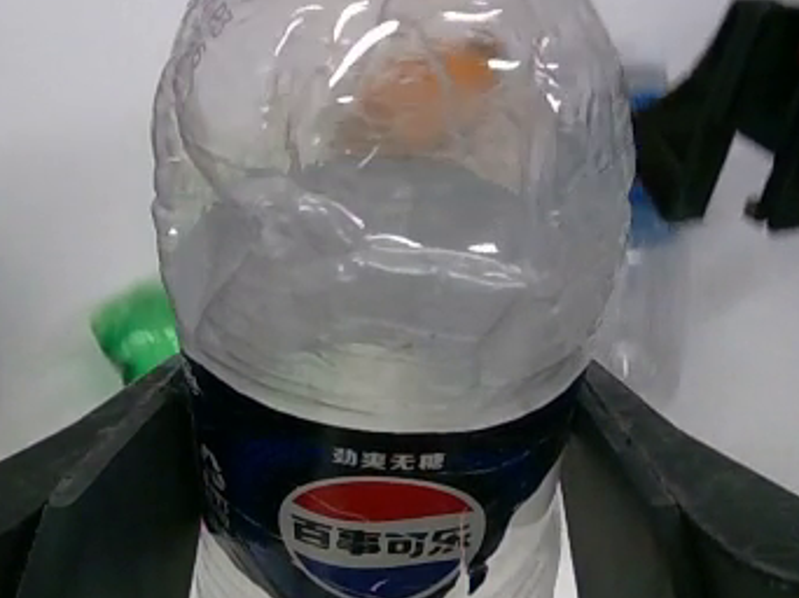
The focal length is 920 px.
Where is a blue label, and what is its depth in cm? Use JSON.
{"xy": [358, 524], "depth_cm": 11.0}
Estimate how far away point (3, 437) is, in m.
0.442
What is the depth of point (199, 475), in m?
0.128
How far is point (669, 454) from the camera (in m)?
0.100
